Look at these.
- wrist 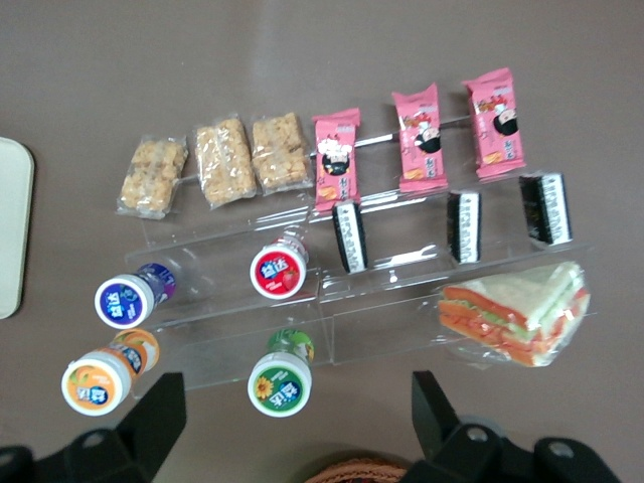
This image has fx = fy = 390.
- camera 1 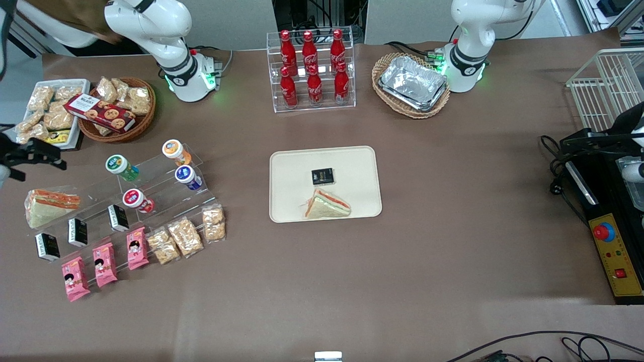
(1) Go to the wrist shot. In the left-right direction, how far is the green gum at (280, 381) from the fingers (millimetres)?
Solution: left by 32 millimetres
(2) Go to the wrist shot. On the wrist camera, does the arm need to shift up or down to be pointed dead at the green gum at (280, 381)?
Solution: down
